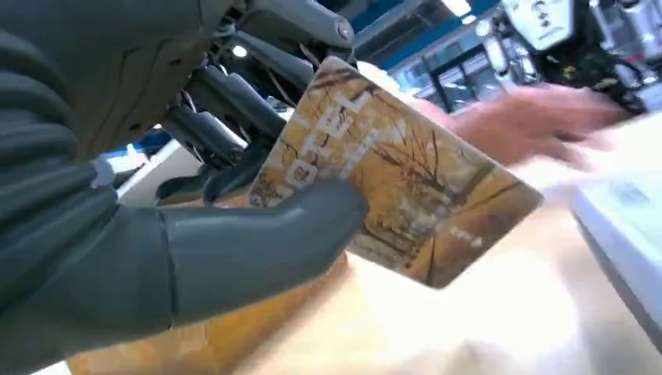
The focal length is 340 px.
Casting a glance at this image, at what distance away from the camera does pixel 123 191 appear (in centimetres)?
65.1
